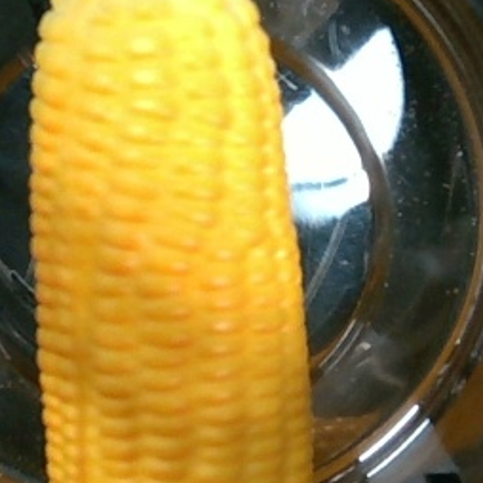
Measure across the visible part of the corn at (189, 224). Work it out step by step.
Physical span ≈ 4.7 cm
Opposite edges: (33, 234), (291, 218)
Span in pixels = √((291 - 33)² + (234 - 218)²) = 258 px
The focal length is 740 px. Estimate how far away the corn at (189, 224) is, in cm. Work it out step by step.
Depth = focal length · physical span / span in pixels = 740 · 4.7 / 258 = 13.5 cm
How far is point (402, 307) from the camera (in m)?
0.220
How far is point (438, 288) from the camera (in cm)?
21.4
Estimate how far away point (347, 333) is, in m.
0.229
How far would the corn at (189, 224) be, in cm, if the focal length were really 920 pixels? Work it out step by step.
Depth = focal length · physical span / span in pixels = 920 · 4.7 / 258 = 16.8 cm
